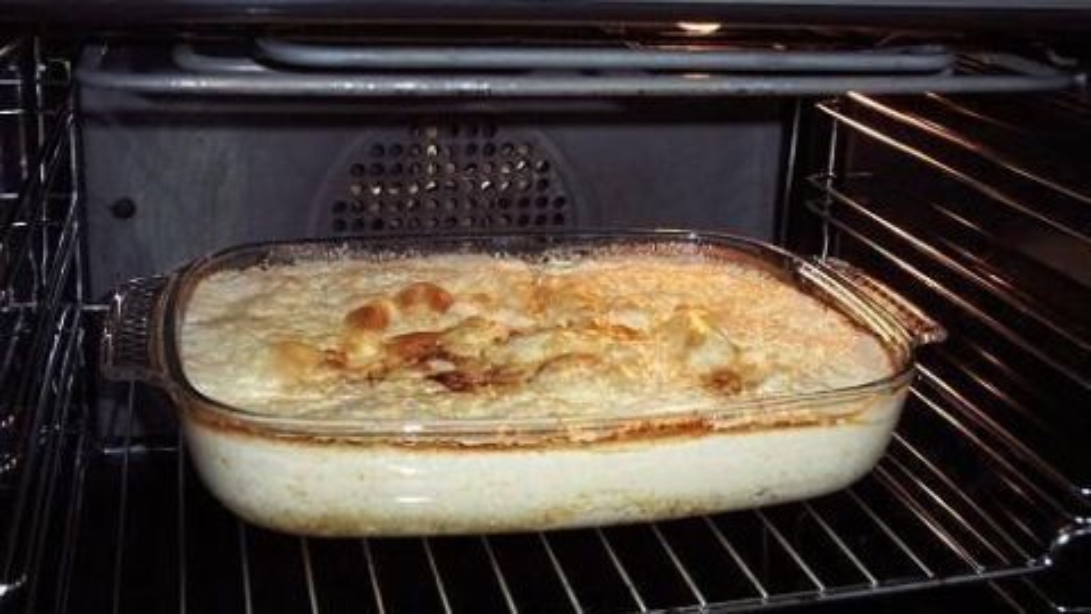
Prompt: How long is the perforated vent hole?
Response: roughly 12.4 cm

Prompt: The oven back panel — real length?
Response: roughly 37.4 cm

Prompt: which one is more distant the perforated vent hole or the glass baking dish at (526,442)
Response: the perforated vent hole

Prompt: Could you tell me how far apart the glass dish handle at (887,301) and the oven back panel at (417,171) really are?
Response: roughly 26.2 cm

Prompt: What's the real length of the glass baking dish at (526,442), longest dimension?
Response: roughly 36.2 cm

